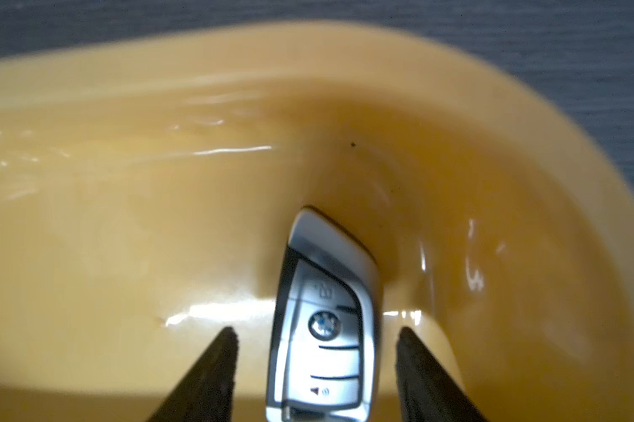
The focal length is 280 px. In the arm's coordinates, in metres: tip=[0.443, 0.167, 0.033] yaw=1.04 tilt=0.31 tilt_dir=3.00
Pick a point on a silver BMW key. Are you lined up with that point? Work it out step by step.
Silver BMW key: at (324, 346)
Where the gripper would land: (326, 339)
Offset right in the picture ≈ -0.001 m
Offset up in the picture ≈ 0.001 m
Picture right, in the arm's axes = (cos(yaw), sin(yaw)) = (cos(1.04), sin(1.04)) = (0.506, 0.862)
Picture up, in the arm's axes = (-sin(yaw), cos(yaw)) = (-0.862, 0.506)
Move = offset right · picture right + offset up · picture up = -0.001 · (0.506, 0.862) + 0.001 · (-0.862, 0.506) = (-0.001, 0.000) m
Goal = tip + move = (0.443, 0.167) + (-0.001, 0.000) = (0.442, 0.167) m
Distance to move = √((-0.001)² + 0.000²) = 0.001 m
Lined up (within 0.02 m)? 0.001 < 0.02, so yes
